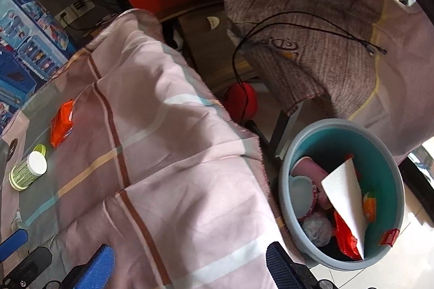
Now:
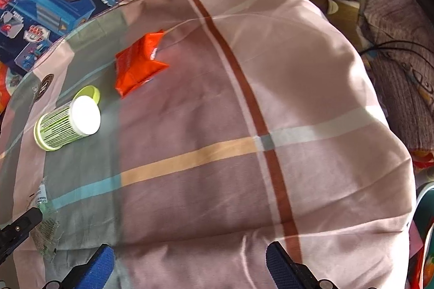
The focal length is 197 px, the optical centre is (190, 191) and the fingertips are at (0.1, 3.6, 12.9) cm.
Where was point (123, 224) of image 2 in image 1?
[60, 219]
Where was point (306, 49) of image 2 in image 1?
[139, 82]
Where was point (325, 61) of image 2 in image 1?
[147, 84]
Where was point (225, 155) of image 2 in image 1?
[100, 164]
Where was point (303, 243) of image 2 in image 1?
[128, 192]
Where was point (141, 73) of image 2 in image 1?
[61, 131]
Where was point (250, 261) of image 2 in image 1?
[110, 213]
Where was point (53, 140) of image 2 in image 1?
[22, 182]
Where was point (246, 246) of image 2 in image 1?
[105, 205]
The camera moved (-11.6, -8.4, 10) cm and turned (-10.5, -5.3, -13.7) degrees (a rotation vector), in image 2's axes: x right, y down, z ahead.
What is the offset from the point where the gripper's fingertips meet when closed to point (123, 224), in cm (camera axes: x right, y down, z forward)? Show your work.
Same point in image 1: (60, 219)
Lens distortion: significant, but it mostly cancels in the depth
Corrected for the turn = (60, 219) rotated by (10.5, 5.3, 13.7) degrees = (86, 155)
Parallax in y = 155 - 224 = -69 px
Pixels from centre = 155 - 191 = -36 px
Depth = (focal length * move down - pixels from centre * move ahead) / parallax = (197 * (-8.4) - (-36) * 10) / (-69) = (-1654.8 - (-360)) / (-69) = -1294.8 / (-69) = 18.8 cm
Right of the camera: about -6.7 cm
Down from the camera: about 3.3 cm
Offset = (right, down, depth) - fingertips = (-6.7, 3.3, 18.8) - (0.1, 3.6, 12.9) = (-6.8, -0.3, 5.9) cm
Between the fingers? no
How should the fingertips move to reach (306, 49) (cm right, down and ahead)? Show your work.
Same point in image 1: (139, 82)
Lens distortion: too large to triangulate
Depth: about 12.2 cm
Right of the camera: about 10.7 cm
Down from the camera: about -13.2 cm
Offset = (right, down, depth) - fingertips = (10.7, -13.2, 12.2) - (0.1, 3.6, 12.9) = (10.6, -16.8, -0.7) cm
Between the fingers? no
